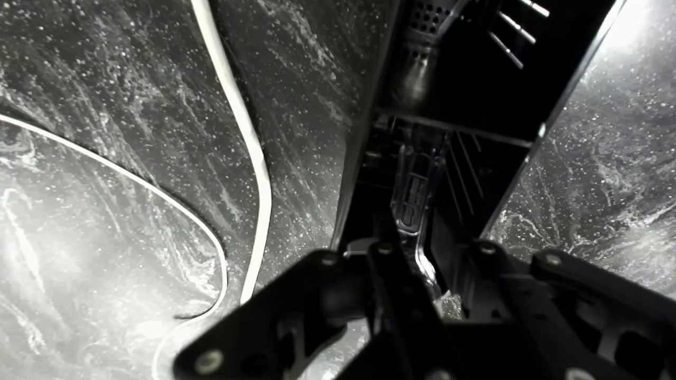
In the real scene, the point at (49, 336) and the scoop at (416, 195) are separated by 48 cm, point to point.
The point at (284, 226) is at a depth of 32 cm.
From the lens, the scoop at (416, 195) is about 20 cm away.
Behind the point at (482, 245), at a greater camera distance, sits the point at (17, 89), by 14 cm.
The nearer to the camera, of the point at (239, 241) and the point at (224, 305), is the point at (239, 241).
The depth of the point at (49, 336) is 45 cm.
